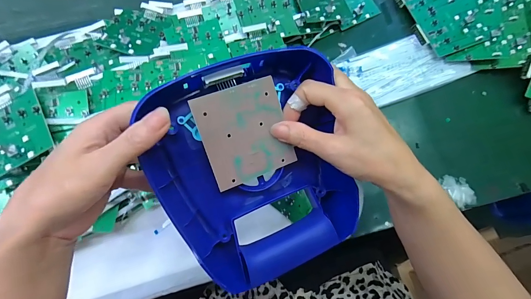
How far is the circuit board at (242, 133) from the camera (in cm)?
24.7
